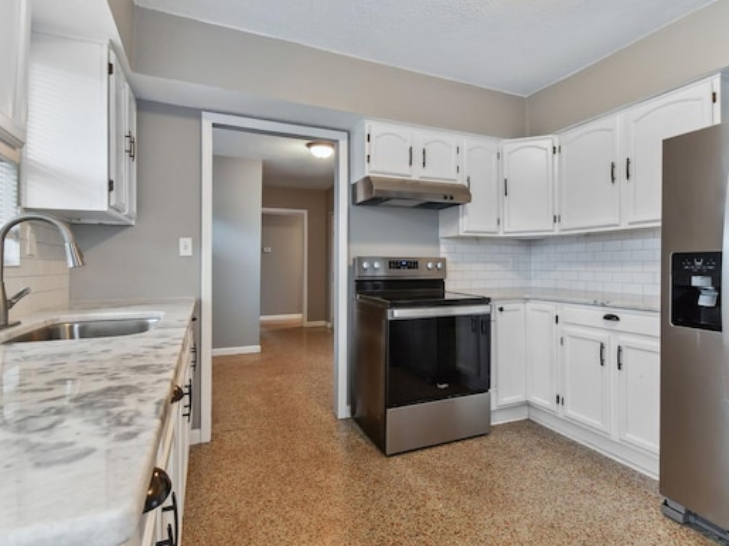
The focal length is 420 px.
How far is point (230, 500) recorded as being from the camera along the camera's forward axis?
6.84ft

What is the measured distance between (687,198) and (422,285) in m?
1.77

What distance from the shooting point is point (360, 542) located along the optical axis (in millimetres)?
1725

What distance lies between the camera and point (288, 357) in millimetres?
5183

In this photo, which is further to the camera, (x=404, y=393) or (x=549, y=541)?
(x=404, y=393)

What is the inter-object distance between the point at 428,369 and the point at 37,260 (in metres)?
2.06

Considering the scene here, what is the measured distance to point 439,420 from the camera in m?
2.59

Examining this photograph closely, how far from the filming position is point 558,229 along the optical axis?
2913 mm

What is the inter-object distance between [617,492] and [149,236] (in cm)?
296

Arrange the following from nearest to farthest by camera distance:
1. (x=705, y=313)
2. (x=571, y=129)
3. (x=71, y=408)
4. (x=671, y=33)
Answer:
1. (x=71, y=408)
2. (x=705, y=313)
3. (x=671, y=33)
4. (x=571, y=129)

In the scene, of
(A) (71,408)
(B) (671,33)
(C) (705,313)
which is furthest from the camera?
(B) (671,33)

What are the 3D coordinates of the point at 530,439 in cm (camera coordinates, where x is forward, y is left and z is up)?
(266, -109, -109)

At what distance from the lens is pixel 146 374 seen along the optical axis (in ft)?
2.87

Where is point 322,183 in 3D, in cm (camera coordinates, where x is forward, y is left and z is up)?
(699, 67, 147)

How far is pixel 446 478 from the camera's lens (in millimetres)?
2194

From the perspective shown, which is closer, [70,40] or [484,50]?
[70,40]

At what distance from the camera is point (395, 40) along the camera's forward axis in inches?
101

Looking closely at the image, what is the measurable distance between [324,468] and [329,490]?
22 cm

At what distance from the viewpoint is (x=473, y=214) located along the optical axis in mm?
3022

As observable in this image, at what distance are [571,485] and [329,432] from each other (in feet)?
4.97

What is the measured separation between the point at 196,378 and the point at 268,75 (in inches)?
75.0

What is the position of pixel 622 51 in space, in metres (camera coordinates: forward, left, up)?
(2.53, -1.61, 1.39)

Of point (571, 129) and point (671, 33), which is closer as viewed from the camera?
point (671, 33)
